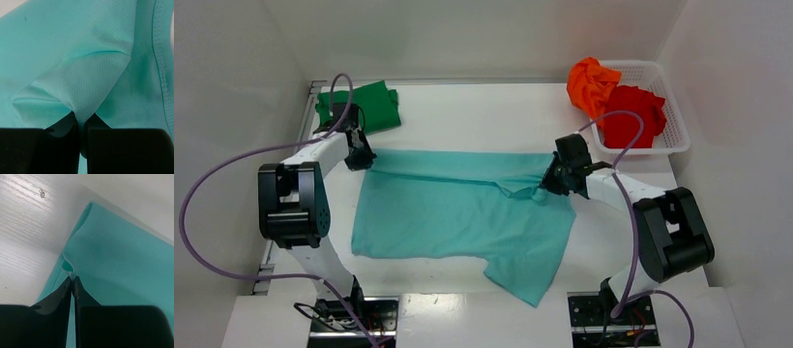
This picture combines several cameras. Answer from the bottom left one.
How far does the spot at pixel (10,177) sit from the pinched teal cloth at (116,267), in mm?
approximately 147 mm

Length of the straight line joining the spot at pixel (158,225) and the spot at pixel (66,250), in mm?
approximately 106 mm

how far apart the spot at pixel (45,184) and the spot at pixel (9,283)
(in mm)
approximately 117 mm

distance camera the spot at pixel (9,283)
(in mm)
approximately 172 mm

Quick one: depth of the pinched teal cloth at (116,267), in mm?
approximately 187 mm

